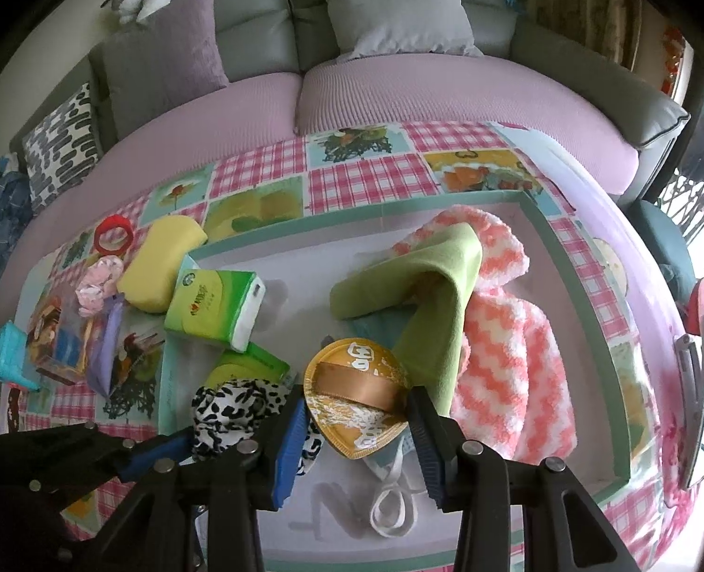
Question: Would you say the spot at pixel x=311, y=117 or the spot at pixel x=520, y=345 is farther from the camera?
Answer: The spot at pixel x=311, y=117 is deeper.

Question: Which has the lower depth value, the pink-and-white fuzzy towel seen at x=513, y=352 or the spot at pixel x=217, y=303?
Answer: The pink-and-white fuzzy towel seen at x=513, y=352.

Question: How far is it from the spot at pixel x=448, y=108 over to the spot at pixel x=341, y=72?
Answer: 12.0 in or so.

